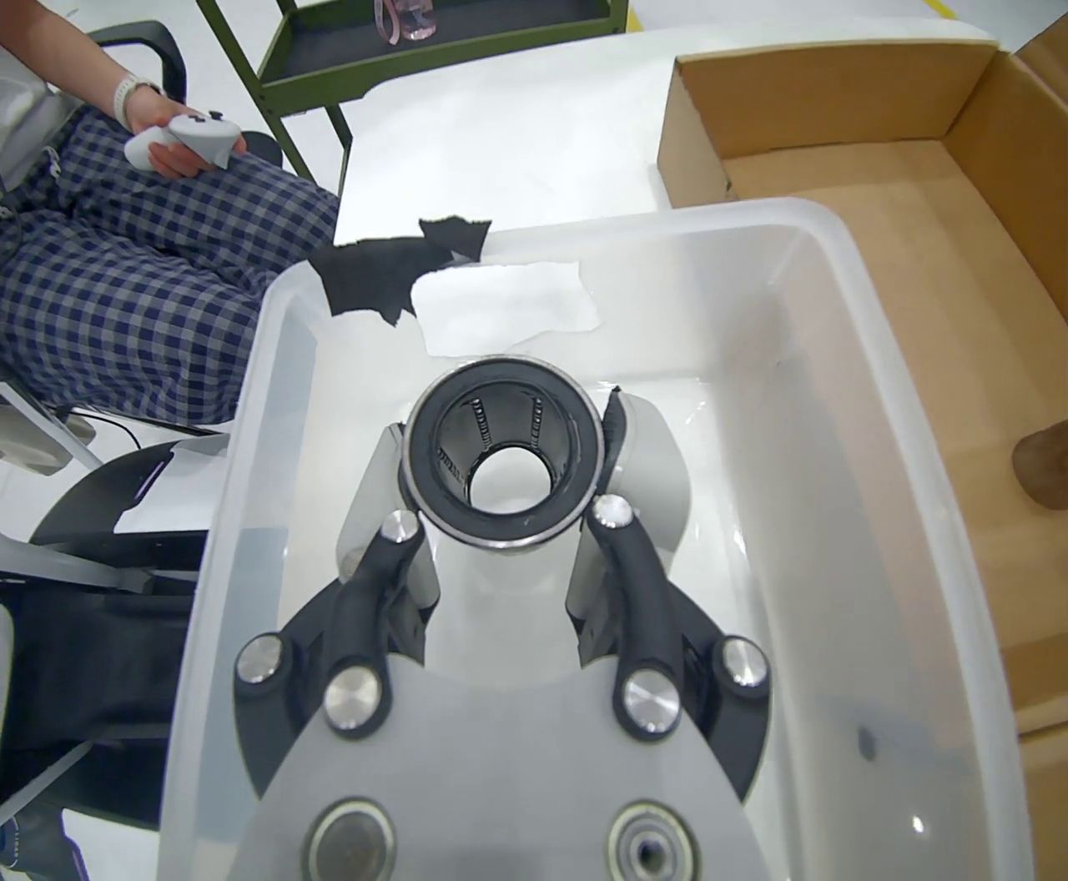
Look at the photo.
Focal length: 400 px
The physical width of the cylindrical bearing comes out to 51 millimetres.
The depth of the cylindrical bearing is 99 millimetres.
